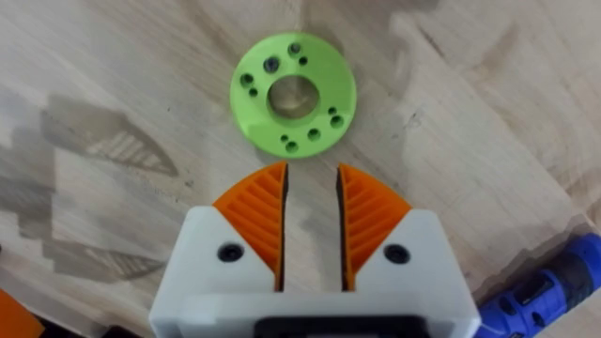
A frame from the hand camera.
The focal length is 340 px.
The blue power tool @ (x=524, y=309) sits 12.4 inches from the camera.
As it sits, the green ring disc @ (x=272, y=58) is 0.8 inches tall.
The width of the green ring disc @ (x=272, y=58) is 3.4 inches.
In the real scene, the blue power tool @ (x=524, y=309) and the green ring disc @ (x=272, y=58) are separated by 12.4 inches, point to point.
